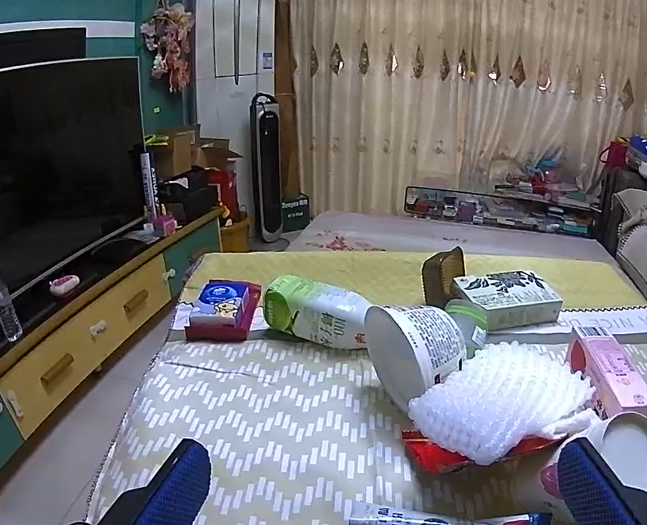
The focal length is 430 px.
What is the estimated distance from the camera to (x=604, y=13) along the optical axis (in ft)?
6.82

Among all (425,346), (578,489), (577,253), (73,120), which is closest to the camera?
(578,489)

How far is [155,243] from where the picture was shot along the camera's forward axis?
72.04 inches

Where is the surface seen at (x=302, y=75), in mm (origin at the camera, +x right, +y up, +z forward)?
(-184, 1360, 2875)

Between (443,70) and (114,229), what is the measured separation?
2.29 m

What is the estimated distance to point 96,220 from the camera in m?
1.78

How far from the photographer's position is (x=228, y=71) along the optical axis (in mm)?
2472

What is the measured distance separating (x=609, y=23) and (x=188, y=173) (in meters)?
2.87

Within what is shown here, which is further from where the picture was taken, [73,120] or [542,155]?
[542,155]

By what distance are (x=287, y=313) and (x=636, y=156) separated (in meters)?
2.53

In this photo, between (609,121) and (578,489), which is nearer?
(578,489)

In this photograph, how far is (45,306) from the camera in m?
1.31

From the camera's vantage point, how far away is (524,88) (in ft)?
8.36

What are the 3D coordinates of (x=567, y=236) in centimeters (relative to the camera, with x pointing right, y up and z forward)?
(150.2, 20.5, 234.5)

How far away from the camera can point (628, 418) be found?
182mm

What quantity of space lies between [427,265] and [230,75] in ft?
8.03

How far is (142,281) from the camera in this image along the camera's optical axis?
5.709 feet

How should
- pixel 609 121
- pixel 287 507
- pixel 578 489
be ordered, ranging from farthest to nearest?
1. pixel 609 121
2. pixel 287 507
3. pixel 578 489

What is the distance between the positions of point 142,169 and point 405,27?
1938mm

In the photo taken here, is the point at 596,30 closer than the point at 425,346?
No

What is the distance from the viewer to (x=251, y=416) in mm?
340

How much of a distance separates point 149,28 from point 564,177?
9.403 ft

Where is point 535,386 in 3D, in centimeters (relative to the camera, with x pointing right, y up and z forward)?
(13.5, -7.6, 23.9)
